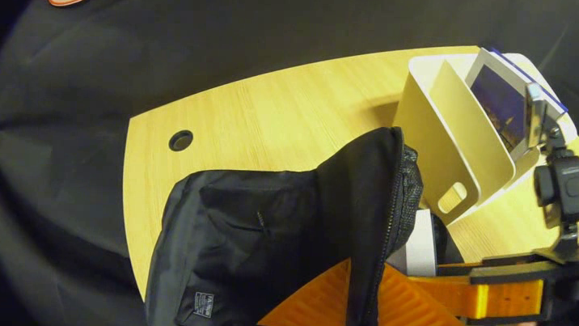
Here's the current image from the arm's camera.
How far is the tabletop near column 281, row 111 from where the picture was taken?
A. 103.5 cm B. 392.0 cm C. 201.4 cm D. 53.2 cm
D.
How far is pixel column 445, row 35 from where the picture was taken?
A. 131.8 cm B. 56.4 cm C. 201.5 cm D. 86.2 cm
B.
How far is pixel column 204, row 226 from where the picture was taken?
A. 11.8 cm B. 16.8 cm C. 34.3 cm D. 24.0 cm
C.
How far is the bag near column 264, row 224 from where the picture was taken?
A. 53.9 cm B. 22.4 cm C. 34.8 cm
C.
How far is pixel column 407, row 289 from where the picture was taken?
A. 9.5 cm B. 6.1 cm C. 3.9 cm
A.
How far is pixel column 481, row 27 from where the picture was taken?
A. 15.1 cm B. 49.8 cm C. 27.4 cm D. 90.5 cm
B.
